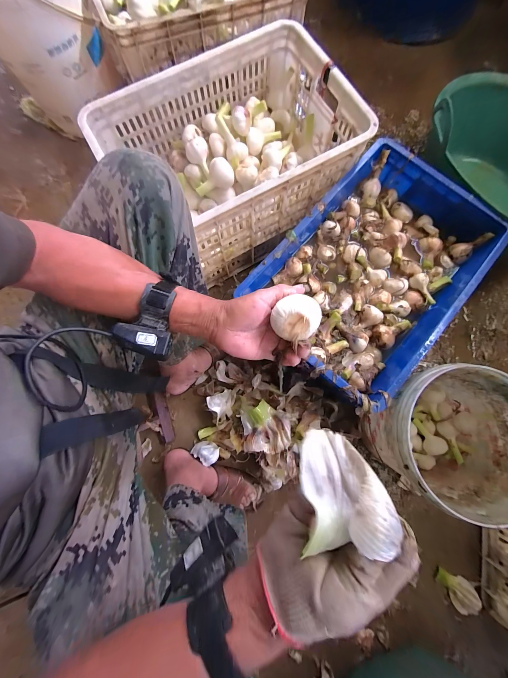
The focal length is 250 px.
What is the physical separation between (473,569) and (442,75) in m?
1.590

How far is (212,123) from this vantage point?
609 mm

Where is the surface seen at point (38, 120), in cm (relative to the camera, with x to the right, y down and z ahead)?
(-77.3, -78.5, 88.9)

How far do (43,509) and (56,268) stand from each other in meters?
0.258

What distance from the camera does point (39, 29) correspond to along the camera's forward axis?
584 mm

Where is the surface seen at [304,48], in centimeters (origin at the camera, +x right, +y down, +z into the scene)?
(11.9, -67.7, 57.8)

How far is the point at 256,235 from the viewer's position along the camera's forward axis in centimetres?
63.2

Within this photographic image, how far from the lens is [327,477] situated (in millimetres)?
187

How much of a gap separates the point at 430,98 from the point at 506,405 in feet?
3.756

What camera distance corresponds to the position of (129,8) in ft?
1.922

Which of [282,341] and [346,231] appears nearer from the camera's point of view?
[282,341]

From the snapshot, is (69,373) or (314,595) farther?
(69,373)

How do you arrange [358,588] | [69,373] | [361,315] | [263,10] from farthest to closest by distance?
[263,10]
[361,315]
[69,373]
[358,588]

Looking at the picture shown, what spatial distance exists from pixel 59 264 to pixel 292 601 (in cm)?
37.0

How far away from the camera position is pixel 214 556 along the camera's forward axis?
0.246m

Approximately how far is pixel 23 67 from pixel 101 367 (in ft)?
2.919

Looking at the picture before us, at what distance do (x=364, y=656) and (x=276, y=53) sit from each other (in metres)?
1.399

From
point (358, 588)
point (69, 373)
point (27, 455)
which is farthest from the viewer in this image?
point (69, 373)

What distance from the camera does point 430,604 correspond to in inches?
22.98

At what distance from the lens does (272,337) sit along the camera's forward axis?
13.38 inches

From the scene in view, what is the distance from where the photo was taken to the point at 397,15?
1.032 meters

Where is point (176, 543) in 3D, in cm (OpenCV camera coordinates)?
(-11.5, 30.3, 36.7)
